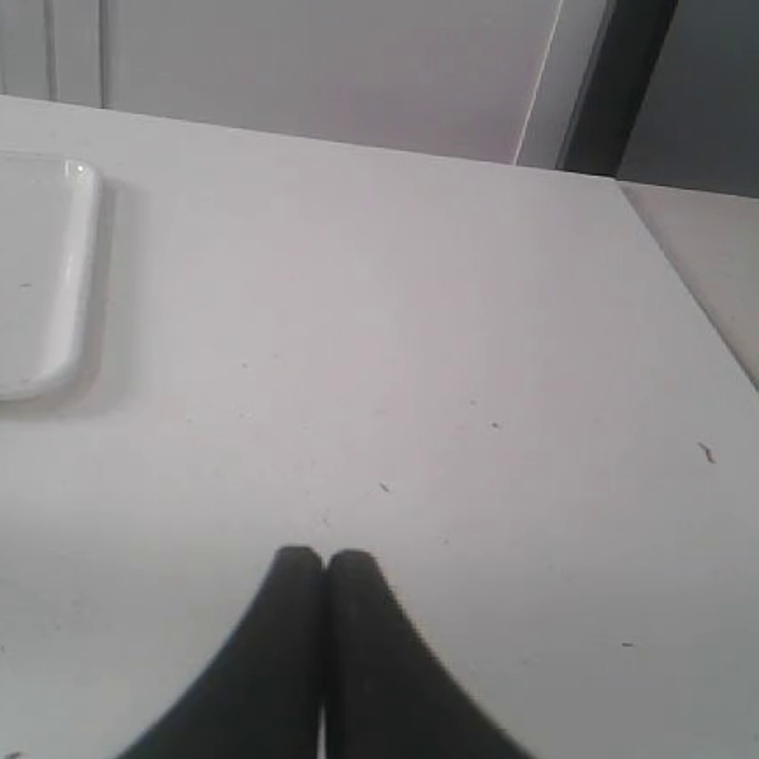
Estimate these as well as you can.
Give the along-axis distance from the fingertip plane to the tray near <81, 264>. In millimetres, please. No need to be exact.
391 mm
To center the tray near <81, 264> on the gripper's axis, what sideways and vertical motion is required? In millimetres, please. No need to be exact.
left: 134 mm, then down: 37 mm
